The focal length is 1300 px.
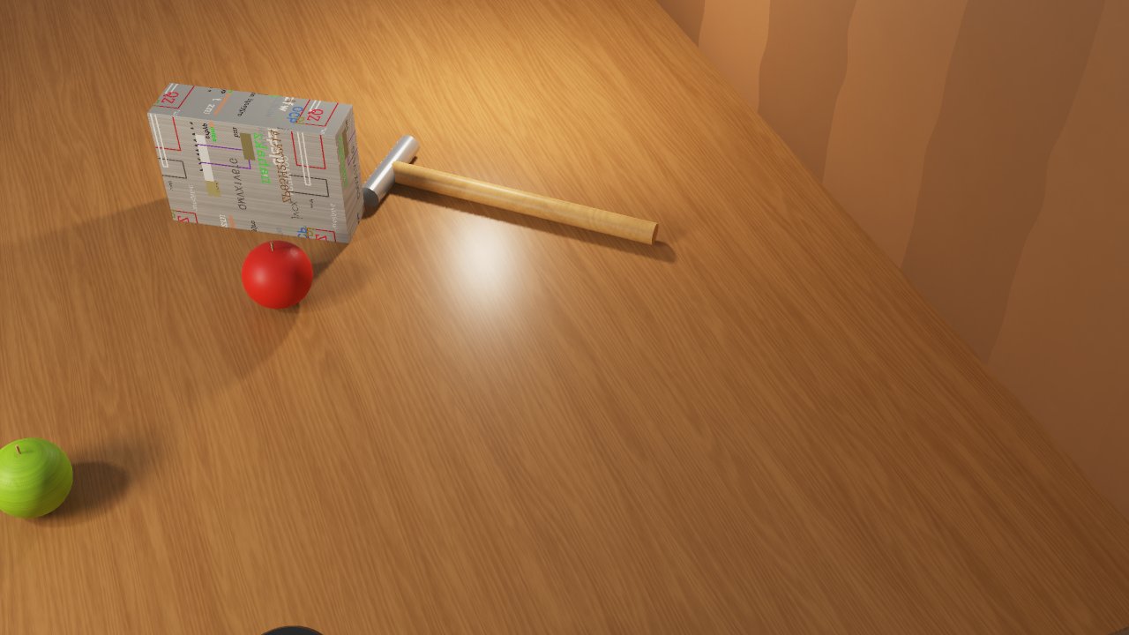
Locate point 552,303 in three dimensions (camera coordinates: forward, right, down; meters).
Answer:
(1.383, -0.013, -0.015)

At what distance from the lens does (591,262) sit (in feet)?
4.701

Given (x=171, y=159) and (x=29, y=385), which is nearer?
(x=29, y=385)

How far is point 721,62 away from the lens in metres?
1.706

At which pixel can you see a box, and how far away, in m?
(258, 161), 1.394 m

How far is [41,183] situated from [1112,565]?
1.216m

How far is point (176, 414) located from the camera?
1261 mm

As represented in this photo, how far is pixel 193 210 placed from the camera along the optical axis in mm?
1460

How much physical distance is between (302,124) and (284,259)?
14.7 centimetres

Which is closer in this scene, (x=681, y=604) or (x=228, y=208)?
(x=681, y=604)

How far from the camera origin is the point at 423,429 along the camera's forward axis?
4.100 feet

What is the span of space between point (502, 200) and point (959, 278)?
50.6cm

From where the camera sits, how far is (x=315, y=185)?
140.2cm

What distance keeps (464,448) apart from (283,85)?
673 millimetres

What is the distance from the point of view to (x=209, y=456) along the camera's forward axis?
1222mm

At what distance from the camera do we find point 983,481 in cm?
121.1

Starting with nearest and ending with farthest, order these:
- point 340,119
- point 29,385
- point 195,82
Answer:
point 29,385 → point 340,119 → point 195,82

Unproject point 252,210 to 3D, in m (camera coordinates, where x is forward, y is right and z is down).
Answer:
(1.443, -0.345, -0.119)
